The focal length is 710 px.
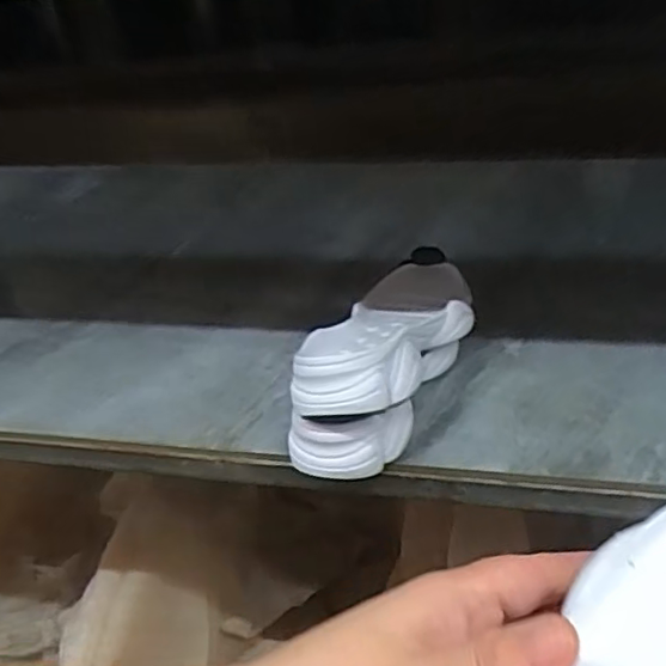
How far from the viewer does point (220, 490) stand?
121.3 centimetres

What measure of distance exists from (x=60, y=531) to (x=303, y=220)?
32.70 inches

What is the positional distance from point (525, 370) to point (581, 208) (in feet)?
1.401

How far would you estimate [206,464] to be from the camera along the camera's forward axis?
0.632 metres

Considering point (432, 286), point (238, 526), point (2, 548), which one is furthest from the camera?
point (2, 548)

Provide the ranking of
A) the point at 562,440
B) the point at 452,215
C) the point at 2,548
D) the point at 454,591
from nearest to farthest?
the point at 454,591 → the point at 562,440 → the point at 452,215 → the point at 2,548

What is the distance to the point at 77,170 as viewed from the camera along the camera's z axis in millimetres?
1259

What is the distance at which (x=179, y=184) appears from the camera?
1.169 metres

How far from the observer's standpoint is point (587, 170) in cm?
99.2

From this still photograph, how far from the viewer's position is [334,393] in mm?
509

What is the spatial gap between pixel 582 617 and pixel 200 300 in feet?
2.621

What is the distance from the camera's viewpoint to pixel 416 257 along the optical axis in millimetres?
752

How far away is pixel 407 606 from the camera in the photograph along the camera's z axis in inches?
9.07

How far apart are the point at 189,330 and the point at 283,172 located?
20.01 inches

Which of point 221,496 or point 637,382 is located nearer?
point 637,382

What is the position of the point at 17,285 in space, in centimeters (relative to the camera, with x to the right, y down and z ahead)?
(-44.4, -6.5, 102.8)

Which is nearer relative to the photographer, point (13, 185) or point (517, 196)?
point (517, 196)

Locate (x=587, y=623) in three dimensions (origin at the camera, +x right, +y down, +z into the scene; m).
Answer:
(0.083, 0.094, 0.223)

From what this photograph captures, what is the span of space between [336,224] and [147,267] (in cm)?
28.3

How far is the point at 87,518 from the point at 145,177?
0.694 meters

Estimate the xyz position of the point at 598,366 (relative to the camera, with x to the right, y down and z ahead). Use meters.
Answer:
(0.241, 0.031, 0.639)

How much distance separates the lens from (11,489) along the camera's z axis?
1414 millimetres

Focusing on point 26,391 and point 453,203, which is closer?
point 26,391
